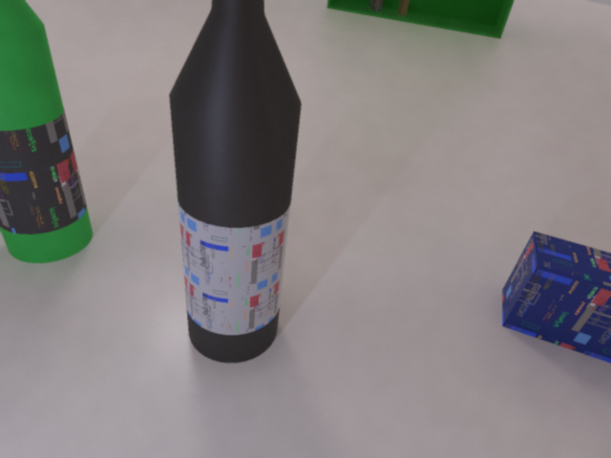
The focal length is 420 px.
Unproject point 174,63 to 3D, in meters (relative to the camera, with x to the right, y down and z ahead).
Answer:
(-0.338, -0.426, 1.085)

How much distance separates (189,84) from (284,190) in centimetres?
9.4

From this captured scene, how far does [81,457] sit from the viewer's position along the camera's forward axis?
1.014 ft

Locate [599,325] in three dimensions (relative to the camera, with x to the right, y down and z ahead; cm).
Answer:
(29.2, 9.6, 41.9)

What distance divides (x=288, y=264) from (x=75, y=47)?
3.223 feet

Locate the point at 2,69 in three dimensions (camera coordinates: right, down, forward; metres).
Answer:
(-0.250, -0.132, 0.347)

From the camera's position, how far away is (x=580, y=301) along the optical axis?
41.2 centimetres

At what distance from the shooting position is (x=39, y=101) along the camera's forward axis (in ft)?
1.248

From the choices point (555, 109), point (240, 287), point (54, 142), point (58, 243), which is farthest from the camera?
point (555, 109)

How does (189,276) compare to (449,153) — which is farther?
(449,153)

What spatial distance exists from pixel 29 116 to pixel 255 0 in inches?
10.24

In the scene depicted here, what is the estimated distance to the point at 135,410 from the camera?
13.45 inches

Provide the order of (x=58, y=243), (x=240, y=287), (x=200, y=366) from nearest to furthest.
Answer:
(x=240, y=287), (x=200, y=366), (x=58, y=243)

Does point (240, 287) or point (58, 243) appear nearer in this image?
point (240, 287)

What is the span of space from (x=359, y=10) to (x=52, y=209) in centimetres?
197.8

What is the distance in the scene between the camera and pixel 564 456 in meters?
0.350

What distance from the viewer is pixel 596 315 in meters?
0.414

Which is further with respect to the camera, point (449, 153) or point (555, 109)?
point (555, 109)

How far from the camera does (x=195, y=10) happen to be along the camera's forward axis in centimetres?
166.3

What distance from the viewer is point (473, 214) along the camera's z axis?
647mm

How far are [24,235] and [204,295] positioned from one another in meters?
0.237

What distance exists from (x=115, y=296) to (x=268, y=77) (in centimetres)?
29.9

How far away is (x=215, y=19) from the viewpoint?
245 mm
